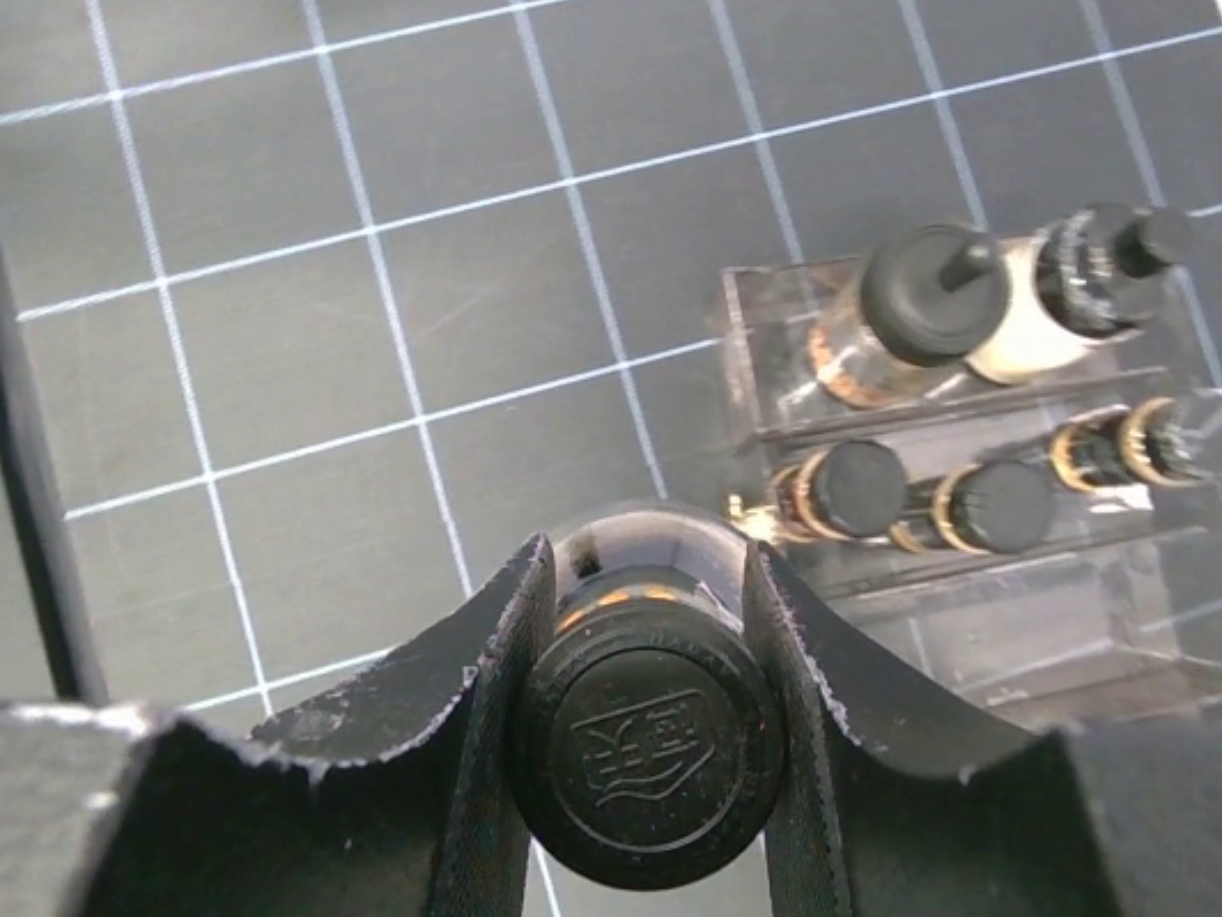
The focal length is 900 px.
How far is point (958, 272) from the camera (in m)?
0.359
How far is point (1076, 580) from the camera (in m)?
0.484
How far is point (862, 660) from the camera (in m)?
0.093
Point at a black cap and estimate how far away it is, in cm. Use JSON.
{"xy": [646, 725], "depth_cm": 9.9}
